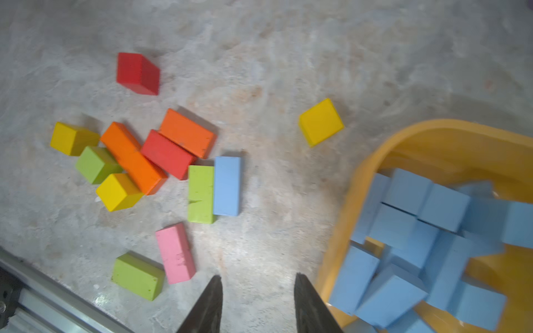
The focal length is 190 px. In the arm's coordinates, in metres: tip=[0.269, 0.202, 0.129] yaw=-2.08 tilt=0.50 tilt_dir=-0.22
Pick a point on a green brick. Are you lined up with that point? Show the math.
Green brick: pixel (200, 193)
Going straight down, the gripper lands at: (276, 224)
Error right in the picture ~ -0.083 m
Error up in the picture ~ 0.032 m
Picture right, in the arm's axes = (cos(yaw), sin(yaw)) = (cos(-2.08), sin(-2.08)) = (-0.487, -0.873)
Picture up, in the arm's axes = (-sin(yaw), cos(yaw)) = (0.873, -0.487)
Move = error right * picture right + error up * picture up = -0.083 * (-0.487, -0.873) + 0.032 * (0.873, -0.487) = (0.068, 0.057) m
New position = tip + move = (0.269, 0.202) + (0.068, 0.057) = (0.337, 0.259) m
Distance to move = sqrt(0.068**2 + 0.057**2) = 0.089 m
Lined up (within 0.02 m)? 0.089 >= 0.02, so no
